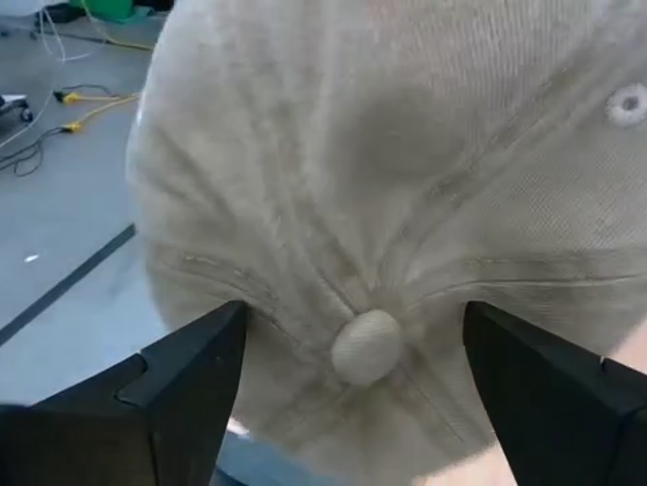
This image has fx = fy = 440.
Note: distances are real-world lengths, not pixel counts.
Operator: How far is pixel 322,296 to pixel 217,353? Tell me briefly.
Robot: Between pixel 322,296 and pixel 217,353, the distance is 3.6 centimetres.
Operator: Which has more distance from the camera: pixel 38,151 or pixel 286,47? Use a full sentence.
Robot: Of pixel 286,47 and pixel 38,151, the more distant from the viewpoint is pixel 38,151.
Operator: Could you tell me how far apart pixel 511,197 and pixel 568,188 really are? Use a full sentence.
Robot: In the real scene, pixel 511,197 and pixel 568,188 are separated by 1.2 centimetres, point to point.
